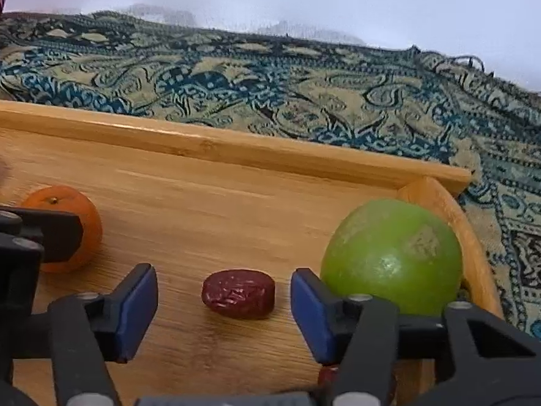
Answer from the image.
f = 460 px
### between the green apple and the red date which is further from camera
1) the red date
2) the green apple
1)

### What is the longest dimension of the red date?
3.1 centimeters

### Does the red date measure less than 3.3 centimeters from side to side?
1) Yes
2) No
1)

